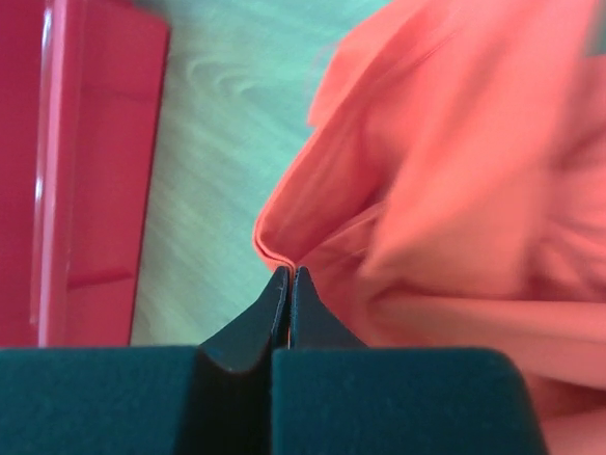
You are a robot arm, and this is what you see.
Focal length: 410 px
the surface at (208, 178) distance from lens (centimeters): 28.3
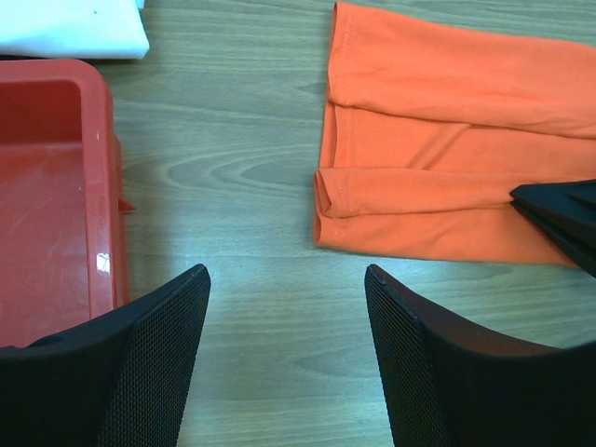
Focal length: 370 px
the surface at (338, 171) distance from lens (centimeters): 27.8
